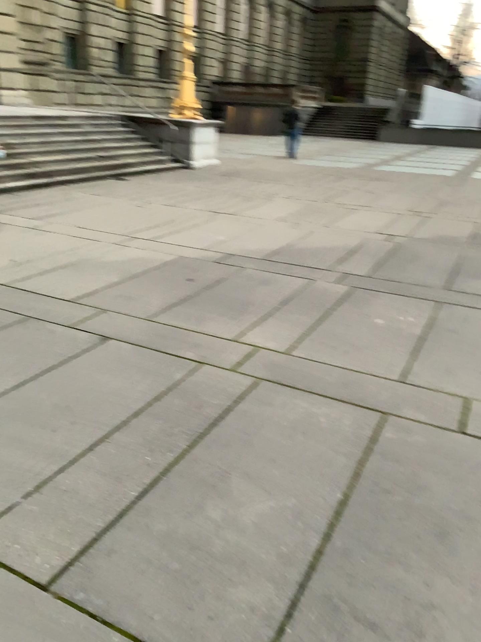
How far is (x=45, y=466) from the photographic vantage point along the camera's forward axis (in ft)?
7.53

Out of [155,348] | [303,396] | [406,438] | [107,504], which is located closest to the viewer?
[107,504]

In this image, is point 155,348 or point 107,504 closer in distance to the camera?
point 107,504

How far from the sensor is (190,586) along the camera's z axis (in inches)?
69.2

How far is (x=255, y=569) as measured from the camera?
1837mm

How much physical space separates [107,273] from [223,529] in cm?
329

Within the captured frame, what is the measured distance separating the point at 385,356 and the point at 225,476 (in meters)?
1.64

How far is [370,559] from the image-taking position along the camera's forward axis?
6.23 feet

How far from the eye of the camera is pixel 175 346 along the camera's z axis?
350 cm

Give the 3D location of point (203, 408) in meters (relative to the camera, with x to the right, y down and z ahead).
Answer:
(-0.19, 0.50, 2.80)

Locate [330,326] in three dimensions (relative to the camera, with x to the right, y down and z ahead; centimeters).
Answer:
(68, 9, 394)

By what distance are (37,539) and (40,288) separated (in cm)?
286

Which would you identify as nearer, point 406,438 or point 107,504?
point 107,504

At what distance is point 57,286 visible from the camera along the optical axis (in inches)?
177

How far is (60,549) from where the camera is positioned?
187 cm

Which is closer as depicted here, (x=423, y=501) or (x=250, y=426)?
(x=423, y=501)

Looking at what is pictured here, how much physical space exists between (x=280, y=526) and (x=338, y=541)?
0.72 feet

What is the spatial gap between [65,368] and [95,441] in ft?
2.63

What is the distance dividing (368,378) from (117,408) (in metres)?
1.48

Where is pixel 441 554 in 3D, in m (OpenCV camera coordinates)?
(0.74, 0.88, 1.94)

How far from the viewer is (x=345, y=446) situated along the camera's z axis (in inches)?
100.0

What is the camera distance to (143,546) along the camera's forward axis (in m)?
1.90

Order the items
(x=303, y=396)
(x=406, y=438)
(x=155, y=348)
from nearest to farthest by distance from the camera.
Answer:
(x=406, y=438), (x=303, y=396), (x=155, y=348)
